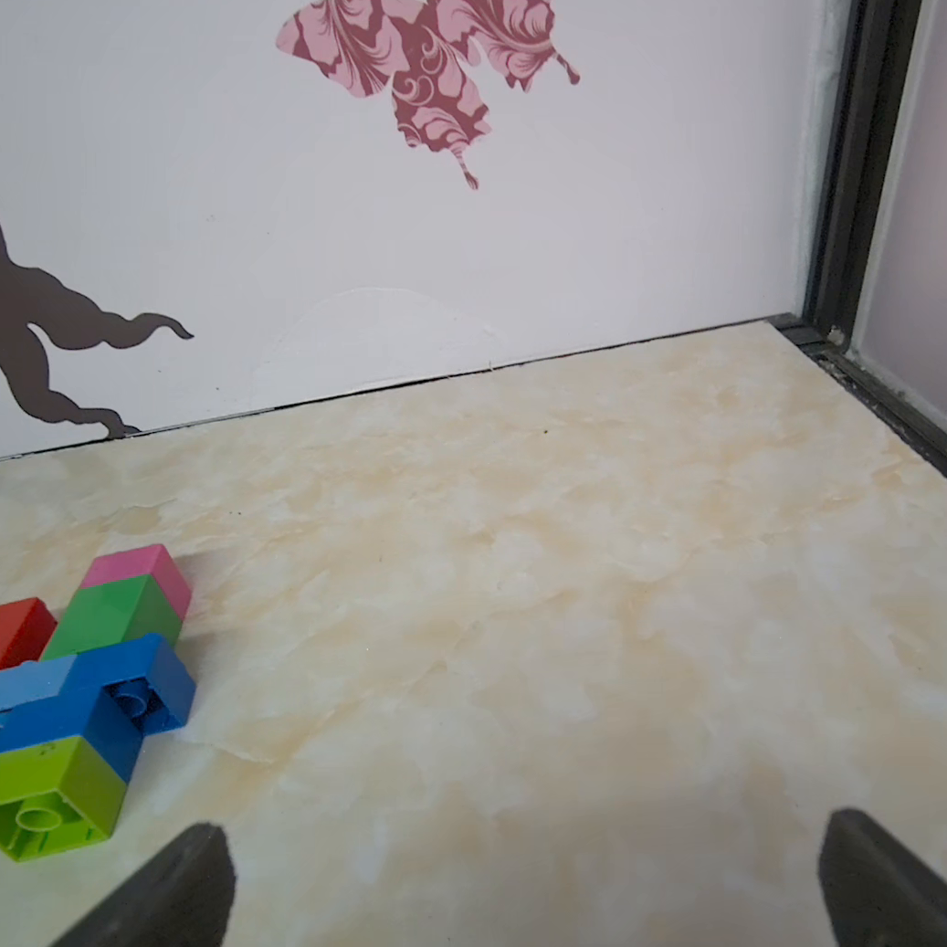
Would you say the pink lego brick near 150,561 is left or right of the gripper? Tell me briefly. -> Left, no doubt.
How far back from the lens is the pink lego brick near 150,561? Answer in a sentence. -> It's about 27.9 cm away.
